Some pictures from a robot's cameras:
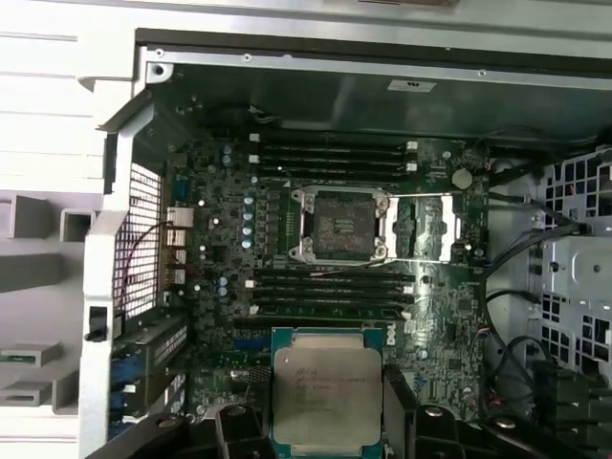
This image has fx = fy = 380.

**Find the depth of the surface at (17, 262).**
12.2 in.

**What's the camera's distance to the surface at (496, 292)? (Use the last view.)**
14.8 in.

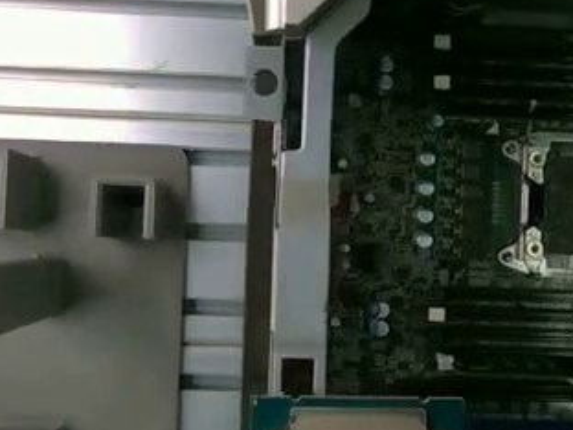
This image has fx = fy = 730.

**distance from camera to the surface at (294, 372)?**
8.6 in.

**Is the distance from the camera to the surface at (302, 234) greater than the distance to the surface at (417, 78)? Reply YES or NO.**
NO.

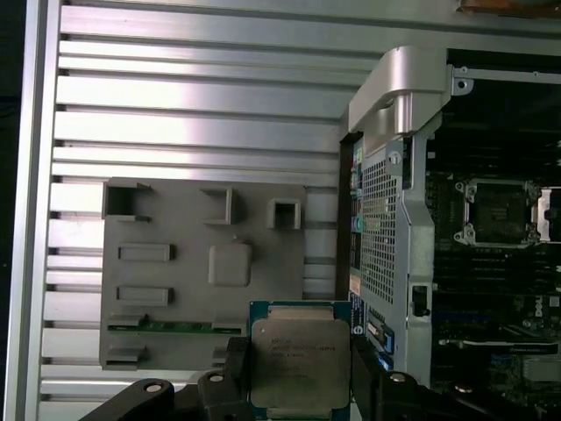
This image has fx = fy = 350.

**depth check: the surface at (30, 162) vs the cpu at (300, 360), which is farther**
The surface at (30, 162).

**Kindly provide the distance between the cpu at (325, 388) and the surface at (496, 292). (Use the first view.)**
11.5 in.

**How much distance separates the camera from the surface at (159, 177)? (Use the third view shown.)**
15.2 in.

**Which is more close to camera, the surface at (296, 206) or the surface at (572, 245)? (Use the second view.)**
The surface at (296, 206).

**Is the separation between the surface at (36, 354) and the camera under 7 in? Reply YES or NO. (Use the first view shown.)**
NO.

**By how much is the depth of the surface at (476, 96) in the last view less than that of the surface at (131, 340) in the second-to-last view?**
4.5 in.

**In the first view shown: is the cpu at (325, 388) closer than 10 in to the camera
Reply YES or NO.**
YES.

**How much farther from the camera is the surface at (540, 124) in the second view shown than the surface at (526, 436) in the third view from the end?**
10.6 in.

